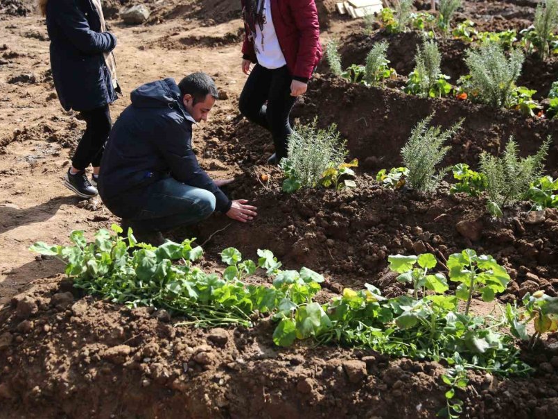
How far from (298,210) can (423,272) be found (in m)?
1.55

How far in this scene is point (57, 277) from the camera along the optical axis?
3.92 meters

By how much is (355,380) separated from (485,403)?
618 mm

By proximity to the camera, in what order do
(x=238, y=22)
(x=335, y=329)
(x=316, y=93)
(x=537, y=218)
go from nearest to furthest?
1. (x=335, y=329)
2. (x=537, y=218)
3. (x=316, y=93)
4. (x=238, y=22)

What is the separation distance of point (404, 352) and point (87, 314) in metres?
1.68

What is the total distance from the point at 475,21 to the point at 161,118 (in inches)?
227

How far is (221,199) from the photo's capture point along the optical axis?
4.57 m

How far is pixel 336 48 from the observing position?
7194 mm

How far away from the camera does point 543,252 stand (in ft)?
14.5

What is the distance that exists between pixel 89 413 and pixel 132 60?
20.8ft

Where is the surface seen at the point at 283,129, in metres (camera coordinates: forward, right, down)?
(5.27, 0.03, -0.65)

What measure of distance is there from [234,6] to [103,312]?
25.3 ft

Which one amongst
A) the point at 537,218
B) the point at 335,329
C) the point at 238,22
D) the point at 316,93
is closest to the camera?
the point at 335,329

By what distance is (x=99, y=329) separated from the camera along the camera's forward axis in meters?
3.41

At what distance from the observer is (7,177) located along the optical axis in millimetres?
5901

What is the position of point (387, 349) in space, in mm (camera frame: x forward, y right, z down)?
(3259, 544, 702)

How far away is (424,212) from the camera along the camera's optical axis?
4702 millimetres

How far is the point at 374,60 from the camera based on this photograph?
6.22 meters

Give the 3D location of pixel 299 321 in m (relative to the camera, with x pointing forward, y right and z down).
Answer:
(3.22, 0.10, 0.55)

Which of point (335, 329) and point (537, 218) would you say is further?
point (537, 218)

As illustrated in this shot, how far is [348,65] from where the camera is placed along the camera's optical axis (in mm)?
7493

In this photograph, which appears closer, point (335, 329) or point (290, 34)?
point (335, 329)
